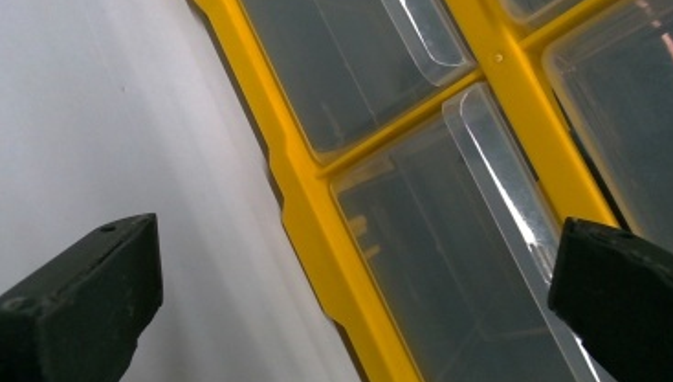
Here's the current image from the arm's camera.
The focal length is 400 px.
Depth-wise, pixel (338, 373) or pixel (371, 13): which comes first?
pixel (371, 13)
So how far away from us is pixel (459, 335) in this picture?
16.0 centimeters
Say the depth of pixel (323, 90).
17.3 centimeters
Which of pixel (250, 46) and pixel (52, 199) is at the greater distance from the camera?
pixel (250, 46)
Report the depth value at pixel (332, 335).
18.3 centimeters
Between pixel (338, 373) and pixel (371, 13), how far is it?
15.1 centimeters
